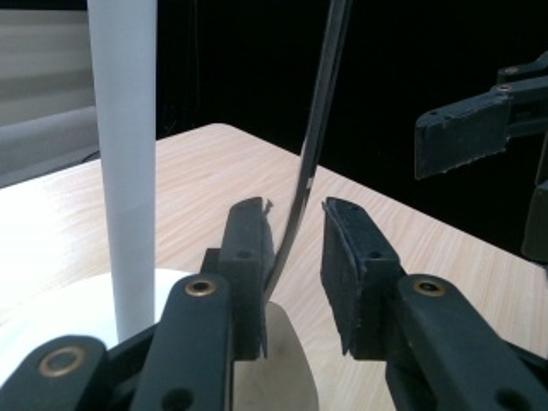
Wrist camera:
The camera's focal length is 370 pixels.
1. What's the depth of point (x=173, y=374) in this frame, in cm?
5.1
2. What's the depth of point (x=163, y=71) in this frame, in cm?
134.5
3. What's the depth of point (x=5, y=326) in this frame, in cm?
24.0
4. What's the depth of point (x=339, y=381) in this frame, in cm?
27.0
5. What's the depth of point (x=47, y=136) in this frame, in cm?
148.0
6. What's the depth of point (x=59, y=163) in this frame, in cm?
152.9
